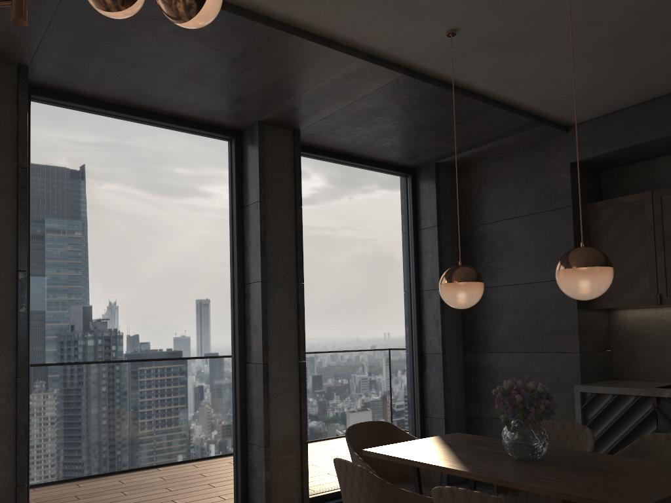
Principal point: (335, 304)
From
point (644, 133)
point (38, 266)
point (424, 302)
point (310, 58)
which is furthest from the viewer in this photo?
point (424, 302)

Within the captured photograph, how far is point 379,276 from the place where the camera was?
5.35 metres

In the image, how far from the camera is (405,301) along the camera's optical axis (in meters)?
5.53

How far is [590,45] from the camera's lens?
3407 millimetres

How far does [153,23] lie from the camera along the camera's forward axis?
2.96 meters

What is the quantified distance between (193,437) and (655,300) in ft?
11.6

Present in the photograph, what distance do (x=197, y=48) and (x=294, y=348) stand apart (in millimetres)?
2173

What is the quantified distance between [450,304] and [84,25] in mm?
2380

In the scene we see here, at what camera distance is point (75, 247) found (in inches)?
148

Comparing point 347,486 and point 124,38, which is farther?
point 124,38

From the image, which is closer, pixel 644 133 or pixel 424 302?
pixel 644 133

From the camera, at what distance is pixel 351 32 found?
3.19 m

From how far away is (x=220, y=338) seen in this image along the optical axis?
4.33m

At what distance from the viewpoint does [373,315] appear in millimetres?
5277

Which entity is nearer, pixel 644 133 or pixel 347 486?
pixel 347 486

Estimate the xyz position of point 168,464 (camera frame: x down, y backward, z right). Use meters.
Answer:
(1.12, -4.03, -1.17)

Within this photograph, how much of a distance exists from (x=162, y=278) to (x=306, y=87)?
1.64 m

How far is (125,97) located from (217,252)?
122cm

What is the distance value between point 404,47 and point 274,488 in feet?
10.1

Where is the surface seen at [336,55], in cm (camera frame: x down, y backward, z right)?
(-144, -335, 1)

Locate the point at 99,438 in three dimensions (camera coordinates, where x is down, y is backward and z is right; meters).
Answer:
(0.87, -3.77, -1.54)

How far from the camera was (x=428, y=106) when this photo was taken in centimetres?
413

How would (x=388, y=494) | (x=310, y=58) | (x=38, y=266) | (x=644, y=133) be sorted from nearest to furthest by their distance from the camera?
(x=388, y=494)
(x=310, y=58)
(x=38, y=266)
(x=644, y=133)
